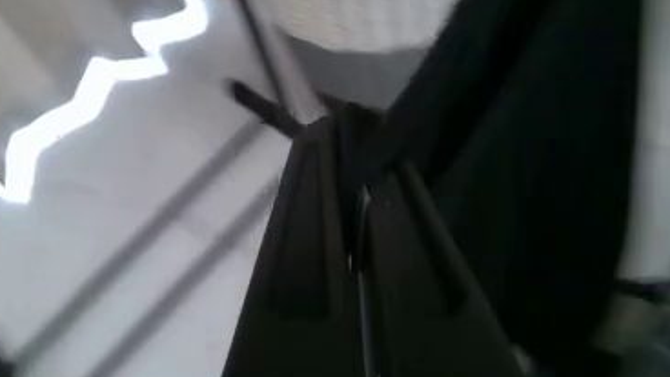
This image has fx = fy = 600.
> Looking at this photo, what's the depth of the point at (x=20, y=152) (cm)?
125.5 cm, roughly.
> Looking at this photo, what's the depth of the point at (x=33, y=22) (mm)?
That's 1144 mm.
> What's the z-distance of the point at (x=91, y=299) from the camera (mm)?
Depth: 1087 mm.
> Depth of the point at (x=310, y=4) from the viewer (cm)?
Depth: 80.9 cm.
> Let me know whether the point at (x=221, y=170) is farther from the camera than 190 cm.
no
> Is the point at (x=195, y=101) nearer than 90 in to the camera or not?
yes
